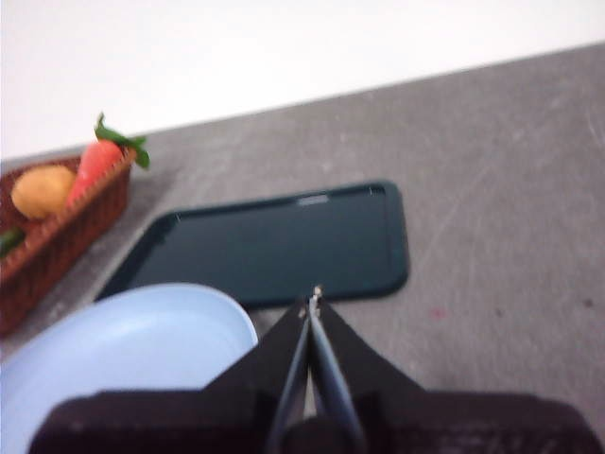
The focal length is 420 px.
1. left or right of the gripper, the dark tray at 275,241?
Left
2. how far till the fingertips are even with the dark tray at 275,241
A rough figure will do.
Around 26 centimeters
